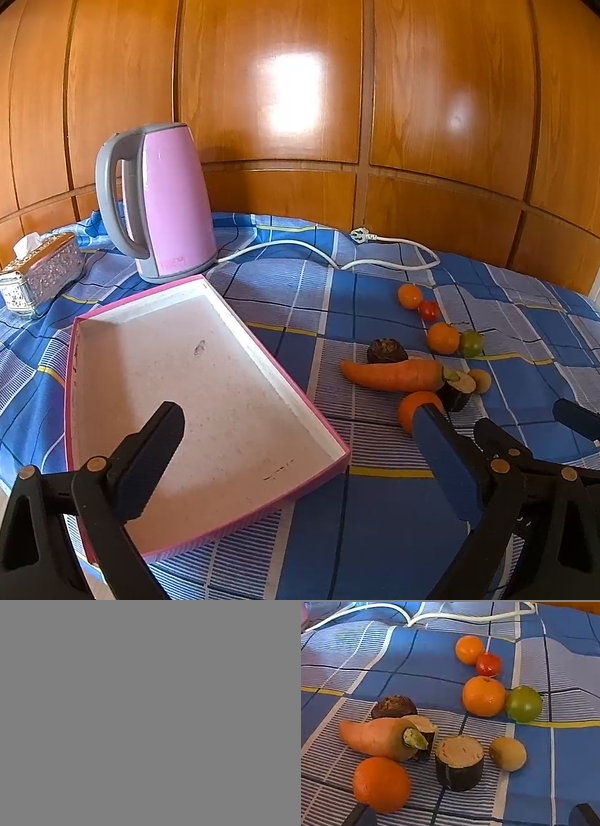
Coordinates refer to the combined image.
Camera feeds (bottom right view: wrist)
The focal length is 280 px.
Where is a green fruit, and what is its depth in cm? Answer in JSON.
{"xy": [524, 704], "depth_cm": 24.1}
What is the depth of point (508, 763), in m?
0.201
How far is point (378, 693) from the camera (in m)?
0.278
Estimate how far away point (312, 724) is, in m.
0.239
